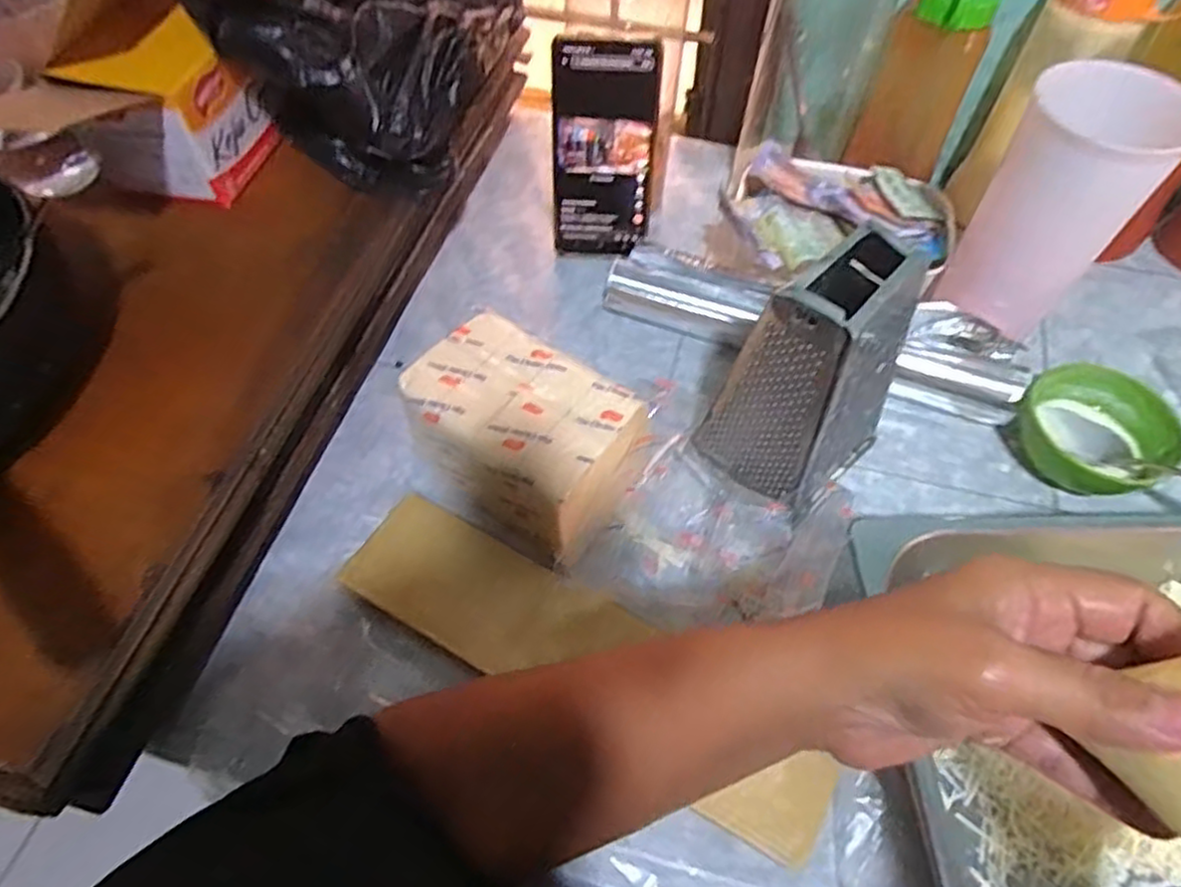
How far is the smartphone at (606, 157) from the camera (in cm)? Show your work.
Edge pixels: (603, 38), (603, 254)
Real size across the line of sight ≈ 16.3 cm
Size in the image = 254 − 38 = 216 px
Focal length ≈ 700 px
Distance = focal length × real size / size in the image = 700 × 16.3 / 216 = 52.8 cm
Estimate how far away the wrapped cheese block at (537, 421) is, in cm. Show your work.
Edge pixels: (418, 356), (619, 495)
Real size across the line of sight ≈ 15.5 cm
Size in the image = √((619 − 418)² + (495 − 356)²) = 244 px
Distance = focal length × real size / size in the image = 700 × 15.5 / 244 = 44.5 cm
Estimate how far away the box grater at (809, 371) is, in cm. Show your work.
Edge pixels: (891, 239), (750, 491)
Real size across the line of sight ≈ 17.2 cm
Size in the image = √((891 − 750)² + (491 − 239)²) = 289 px
Distance = focal length × real size / size in the image = 700 × 17.2 / 289 = 41.7 cm
